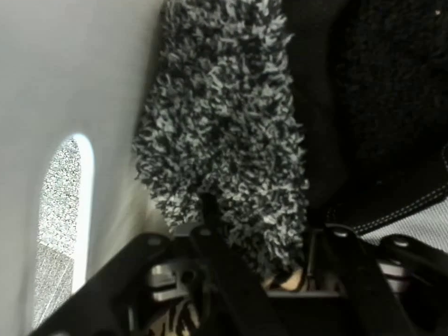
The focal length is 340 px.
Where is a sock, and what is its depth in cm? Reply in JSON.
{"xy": [225, 102], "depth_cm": 12.8}
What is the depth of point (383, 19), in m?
0.135
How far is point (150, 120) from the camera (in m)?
0.136
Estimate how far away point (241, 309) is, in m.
0.079
